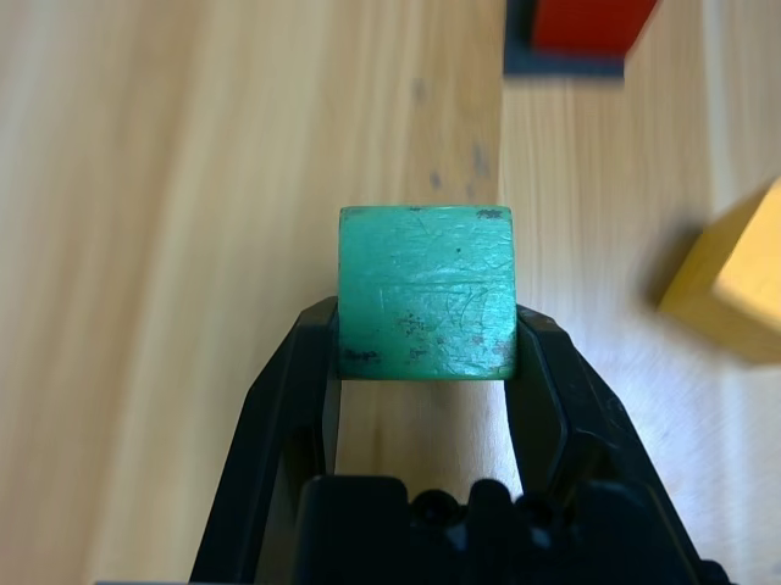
the green block breadth: 39 millimeters
